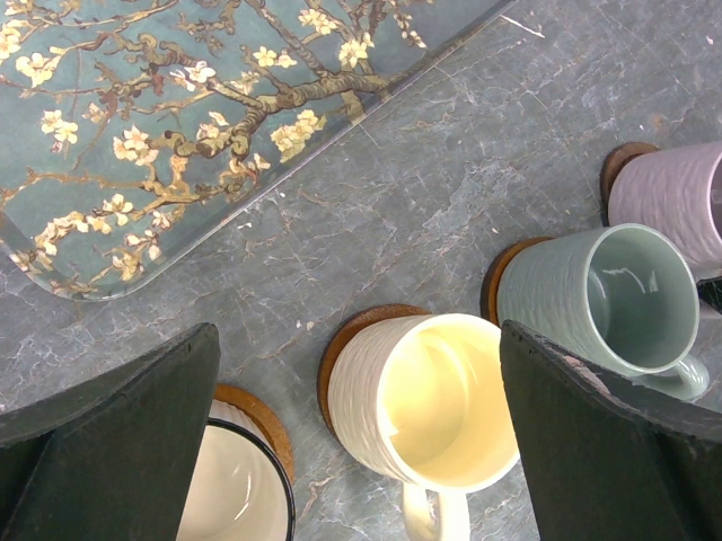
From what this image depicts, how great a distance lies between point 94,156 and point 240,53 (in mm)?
119

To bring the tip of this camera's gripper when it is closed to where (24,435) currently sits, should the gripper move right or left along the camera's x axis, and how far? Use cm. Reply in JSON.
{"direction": "left", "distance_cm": 4.6}

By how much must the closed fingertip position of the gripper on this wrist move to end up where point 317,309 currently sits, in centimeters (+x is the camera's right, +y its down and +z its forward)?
(-2.8, 0.7, 18.3)

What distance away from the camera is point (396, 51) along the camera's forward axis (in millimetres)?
374

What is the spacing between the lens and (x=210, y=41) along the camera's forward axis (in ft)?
1.09

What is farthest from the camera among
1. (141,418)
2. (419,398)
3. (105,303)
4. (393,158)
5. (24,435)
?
(393,158)

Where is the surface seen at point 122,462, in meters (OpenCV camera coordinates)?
(-0.044, 0.035, 0.089)

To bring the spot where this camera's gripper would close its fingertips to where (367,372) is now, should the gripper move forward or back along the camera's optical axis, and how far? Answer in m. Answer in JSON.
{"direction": "forward", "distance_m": 0.110}

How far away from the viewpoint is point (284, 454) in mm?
306

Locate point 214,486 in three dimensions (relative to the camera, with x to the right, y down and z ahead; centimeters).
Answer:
(-8.0, 11.8, 26.5)

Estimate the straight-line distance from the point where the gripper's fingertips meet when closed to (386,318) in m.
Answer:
0.19

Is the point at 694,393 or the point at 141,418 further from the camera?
the point at 694,393

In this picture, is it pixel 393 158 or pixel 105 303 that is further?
pixel 393 158

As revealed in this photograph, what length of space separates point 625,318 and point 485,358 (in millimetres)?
123

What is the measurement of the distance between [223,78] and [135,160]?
3.21 inches

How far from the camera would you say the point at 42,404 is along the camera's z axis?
0.09 meters

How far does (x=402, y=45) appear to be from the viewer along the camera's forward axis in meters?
0.38

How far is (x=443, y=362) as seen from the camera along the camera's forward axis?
0.33m

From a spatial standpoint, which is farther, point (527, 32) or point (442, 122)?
point (527, 32)

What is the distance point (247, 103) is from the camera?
1.094 feet

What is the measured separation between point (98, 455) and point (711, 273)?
0.45 meters

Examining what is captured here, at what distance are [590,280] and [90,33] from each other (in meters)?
0.38

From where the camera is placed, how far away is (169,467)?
11.0 cm

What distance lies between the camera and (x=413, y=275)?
1.164 feet

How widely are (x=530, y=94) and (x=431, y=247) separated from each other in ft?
0.55

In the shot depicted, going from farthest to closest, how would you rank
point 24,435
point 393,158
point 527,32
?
point 527,32 → point 393,158 → point 24,435

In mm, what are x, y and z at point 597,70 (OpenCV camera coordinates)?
(212, -180, 434)
